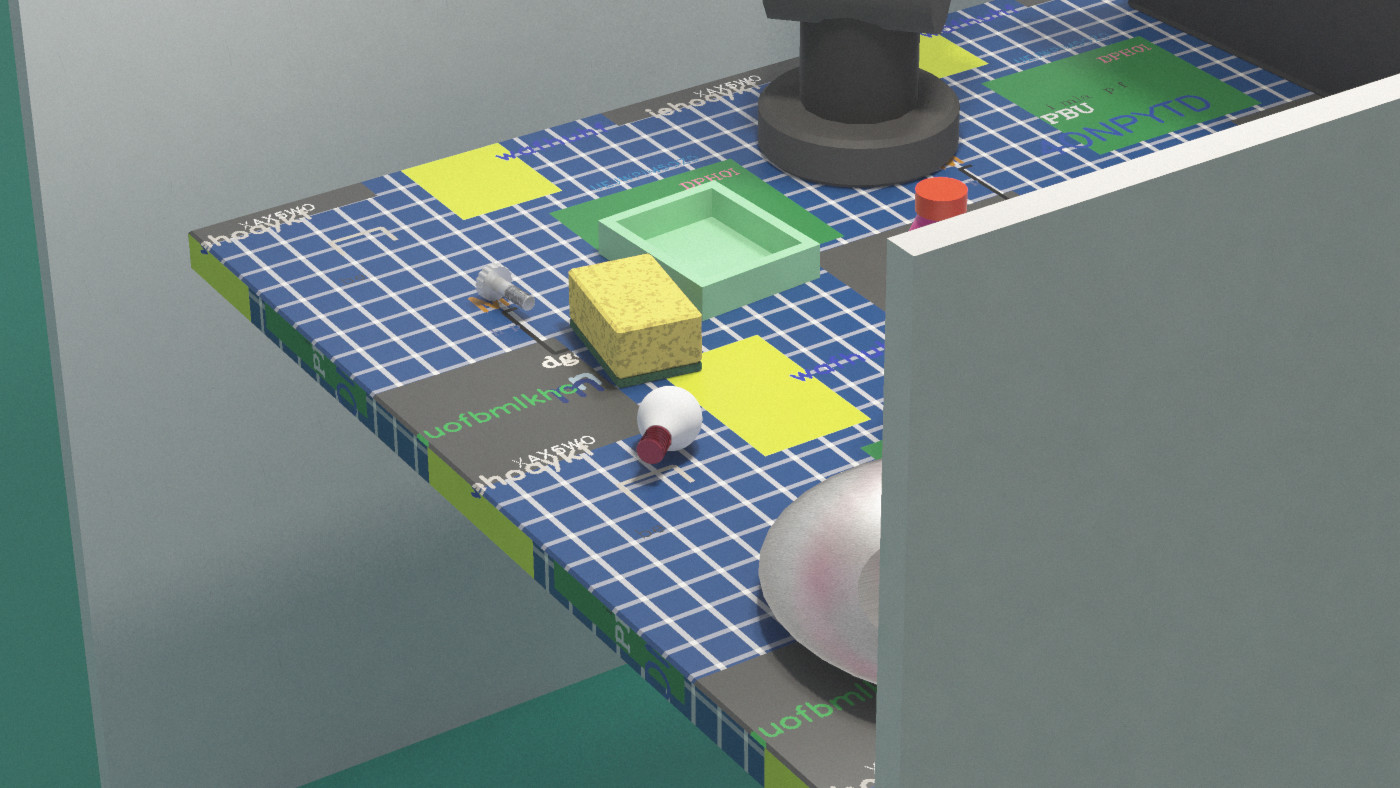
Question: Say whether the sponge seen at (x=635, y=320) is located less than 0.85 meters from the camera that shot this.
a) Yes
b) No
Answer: b

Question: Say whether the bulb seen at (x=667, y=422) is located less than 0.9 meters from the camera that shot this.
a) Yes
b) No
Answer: b

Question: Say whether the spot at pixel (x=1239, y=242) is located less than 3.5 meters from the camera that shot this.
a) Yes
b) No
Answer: a

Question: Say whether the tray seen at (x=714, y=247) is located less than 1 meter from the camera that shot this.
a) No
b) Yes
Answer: a

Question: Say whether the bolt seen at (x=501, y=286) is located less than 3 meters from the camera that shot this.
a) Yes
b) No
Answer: a

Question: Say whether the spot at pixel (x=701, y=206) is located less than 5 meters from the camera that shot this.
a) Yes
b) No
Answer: a

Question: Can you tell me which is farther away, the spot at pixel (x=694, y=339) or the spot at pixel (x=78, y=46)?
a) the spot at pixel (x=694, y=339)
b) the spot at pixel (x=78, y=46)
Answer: b

